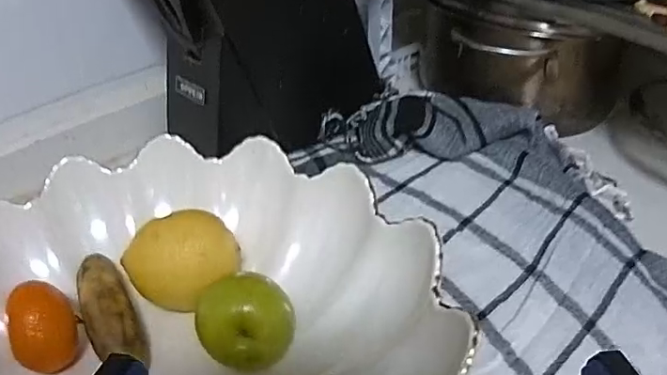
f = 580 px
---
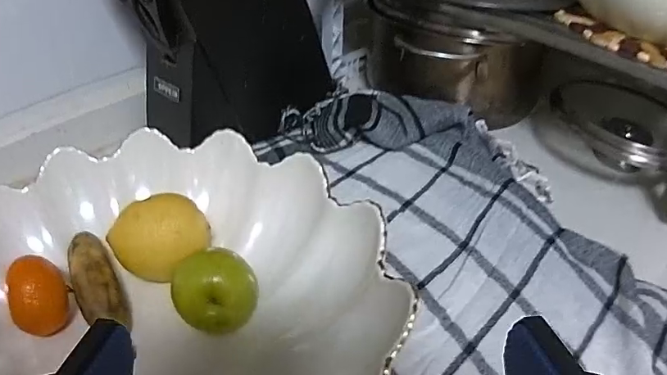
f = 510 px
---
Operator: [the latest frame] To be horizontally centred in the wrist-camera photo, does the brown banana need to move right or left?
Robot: Right
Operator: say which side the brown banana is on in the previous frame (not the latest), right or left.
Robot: Left
